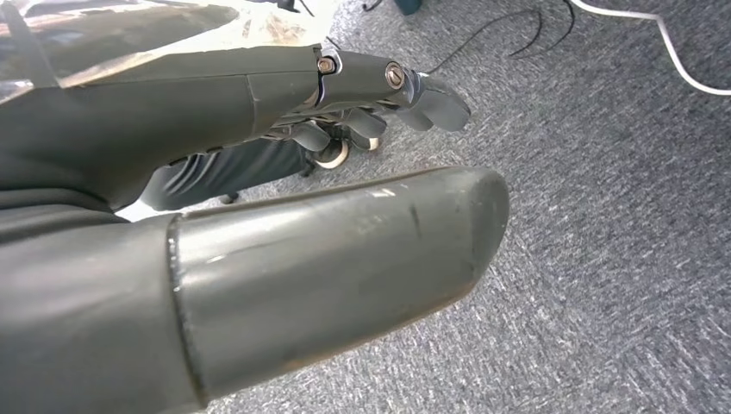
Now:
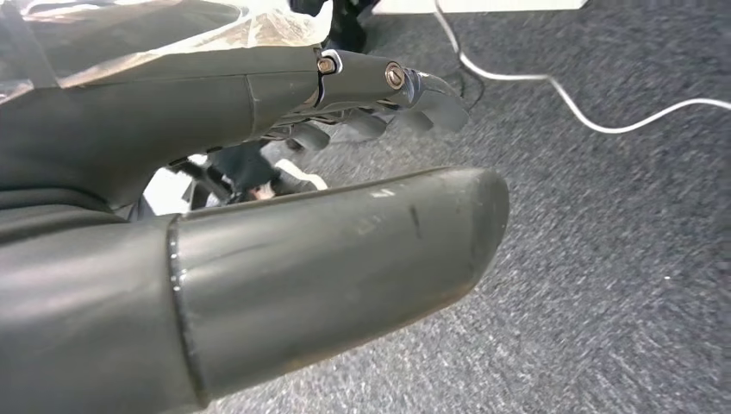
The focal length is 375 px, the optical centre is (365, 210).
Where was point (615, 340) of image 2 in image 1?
[675, 322]
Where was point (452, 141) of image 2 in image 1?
[518, 85]
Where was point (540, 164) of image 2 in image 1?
[621, 122]
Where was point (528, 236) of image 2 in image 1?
[593, 200]
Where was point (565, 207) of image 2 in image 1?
[643, 173]
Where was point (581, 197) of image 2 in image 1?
[664, 165]
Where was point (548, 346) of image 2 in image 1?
[596, 316]
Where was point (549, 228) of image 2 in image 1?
[619, 193]
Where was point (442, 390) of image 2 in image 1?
[471, 343]
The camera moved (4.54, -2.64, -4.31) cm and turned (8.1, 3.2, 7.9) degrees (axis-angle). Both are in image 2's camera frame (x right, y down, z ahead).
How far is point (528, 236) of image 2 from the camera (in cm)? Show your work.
In image 1: (593, 200)
Lens distortion: small
Without the rotation = (593, 200) rotated by (-8.1, -3.2, -7.9) degrees = (566, 224)
Parallax in x = 566 - 528 = 38 px
Pixels from centre = 566 - 365 = 201 px
Depth = (focal length × move right - pixels from centre × move ahead) / parallax = (375 × 4.54 - 201 × (-4.31)) / 38 = (1702.5 - (-866.31)) / 38 = 2568.81 / 38 = 67.6 cm
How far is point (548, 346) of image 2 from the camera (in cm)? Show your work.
In image 1: (596, 316)
Lens distortion: small
Without the rotation = (596, 316) rotated by (-8.1, -3.2, -7.9) degrees = (594, 339)
Parallax in x = 594 - 548 = 46 px
Pixels from centre = 594 - 365 = 229 px
Depth = (focal length × move right - pixels from centre × move ahead) / parallax = (375 × 4.54 - 229 × (-4.31)) / 46 = (1702.5 - (-986.99)) / 46 = 2689.49 / 46 = 58.5 cm
